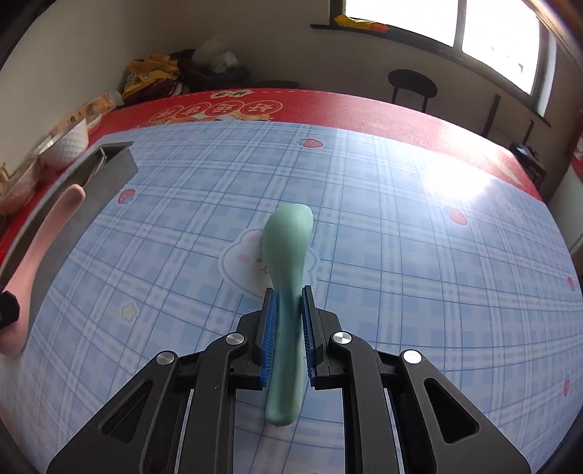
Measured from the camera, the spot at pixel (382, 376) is 6.3 cm away.
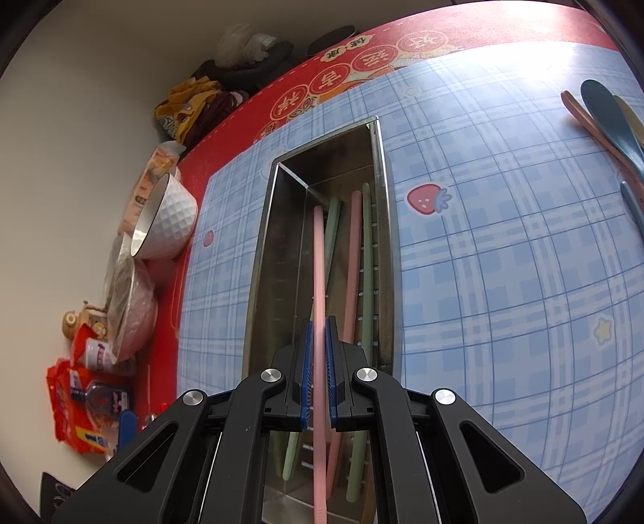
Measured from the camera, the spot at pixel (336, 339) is 10.1 cm away.
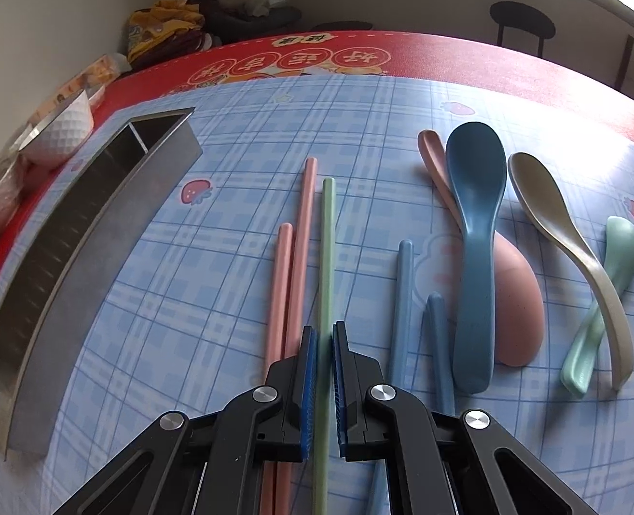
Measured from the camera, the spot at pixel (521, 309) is 10.1 cm away.
